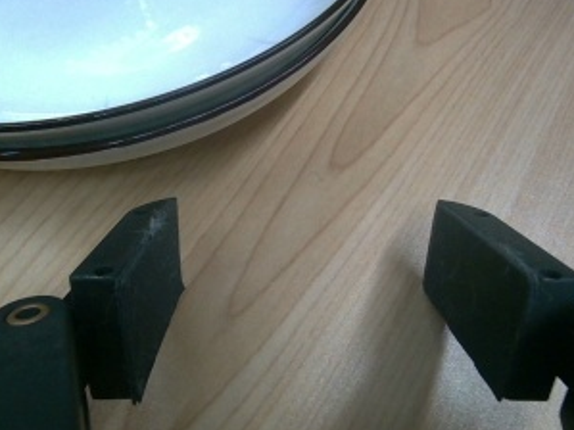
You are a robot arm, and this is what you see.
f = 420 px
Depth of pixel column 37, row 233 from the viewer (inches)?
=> 4.3in
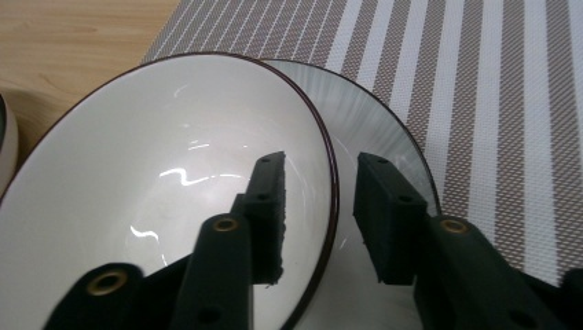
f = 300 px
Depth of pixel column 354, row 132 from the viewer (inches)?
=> 6.0in
